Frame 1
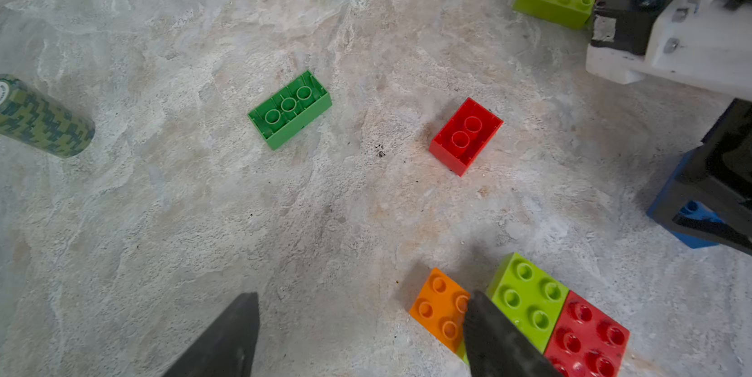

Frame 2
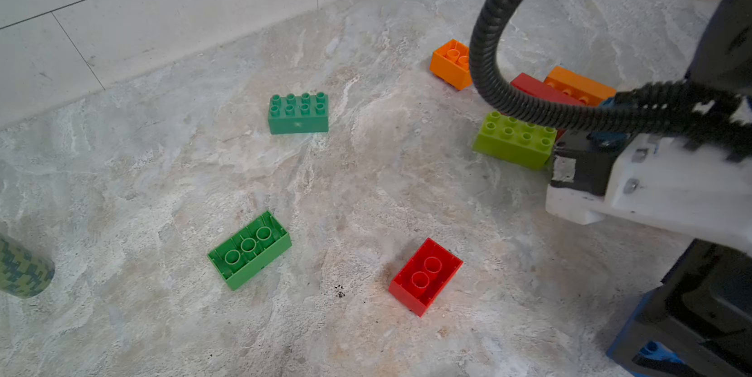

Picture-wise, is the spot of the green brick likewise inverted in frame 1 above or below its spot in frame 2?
above
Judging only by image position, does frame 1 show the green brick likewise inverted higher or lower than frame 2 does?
higher
